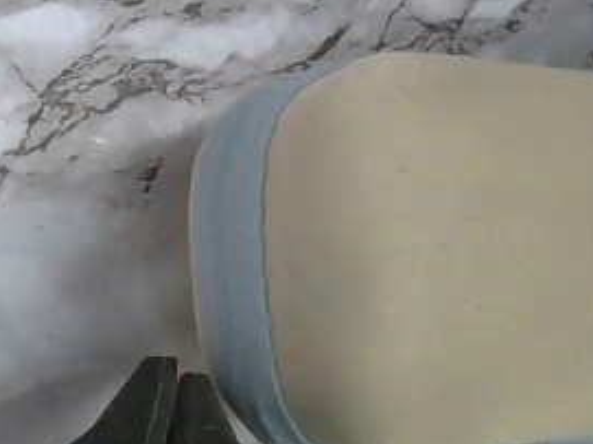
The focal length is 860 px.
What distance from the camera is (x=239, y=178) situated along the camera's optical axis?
133 mm

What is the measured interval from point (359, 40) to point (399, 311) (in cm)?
9.3

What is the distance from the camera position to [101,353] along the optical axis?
16.8 centimetres

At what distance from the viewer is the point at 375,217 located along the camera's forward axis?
0.416 ft

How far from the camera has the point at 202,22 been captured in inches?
7.18

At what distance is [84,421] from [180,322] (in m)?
0.028

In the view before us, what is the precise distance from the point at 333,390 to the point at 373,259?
2.0 centimetres

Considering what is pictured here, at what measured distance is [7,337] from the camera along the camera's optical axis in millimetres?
159

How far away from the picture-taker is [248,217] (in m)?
0.131

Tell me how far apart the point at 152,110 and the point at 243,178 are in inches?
2.00

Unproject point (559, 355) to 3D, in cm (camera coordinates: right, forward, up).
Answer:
(4.1, 14.0, -2.1)

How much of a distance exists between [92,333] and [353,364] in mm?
64

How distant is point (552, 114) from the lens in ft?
0.481

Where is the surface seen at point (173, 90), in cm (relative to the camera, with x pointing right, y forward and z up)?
(-2.6, 17.8, 2.7)

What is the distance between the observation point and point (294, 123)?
131mm

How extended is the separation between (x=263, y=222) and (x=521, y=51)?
0.121m

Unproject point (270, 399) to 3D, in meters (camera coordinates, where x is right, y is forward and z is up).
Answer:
(-0.004, 0.129, -0.027)

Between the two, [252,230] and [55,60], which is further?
[55,60]

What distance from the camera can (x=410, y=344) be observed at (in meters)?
0.127

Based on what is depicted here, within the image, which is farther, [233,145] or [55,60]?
[55,60]
